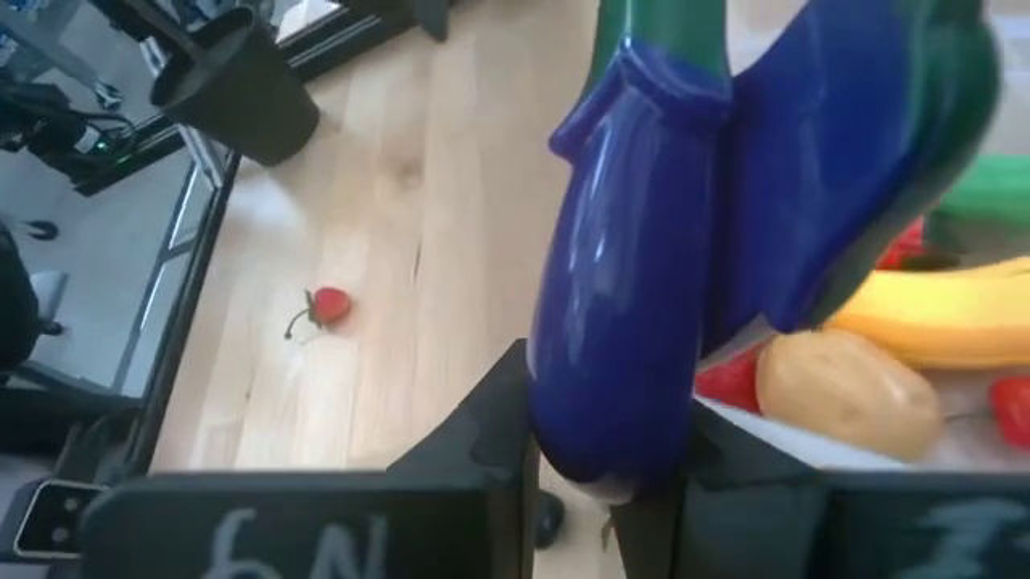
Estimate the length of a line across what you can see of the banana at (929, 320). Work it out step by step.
Physical span ≈ 3.4 cm
Opposite edges: (926, 274), (934, 367)
Span in the image = √((934 - 926)² + (367 - 274)²) = 93 px
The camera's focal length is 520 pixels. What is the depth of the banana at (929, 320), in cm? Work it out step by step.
Depth = focal length × physical span / span in the image = 520 × 3.4 / 93 = 19.0 cm
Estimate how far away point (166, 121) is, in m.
0.625
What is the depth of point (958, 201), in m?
0.198
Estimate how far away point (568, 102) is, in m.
0.360
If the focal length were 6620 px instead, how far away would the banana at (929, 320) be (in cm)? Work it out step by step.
Depth = focal length × physical span / span in the image = 6620 × 3.4 / 93 = 242.0 cm
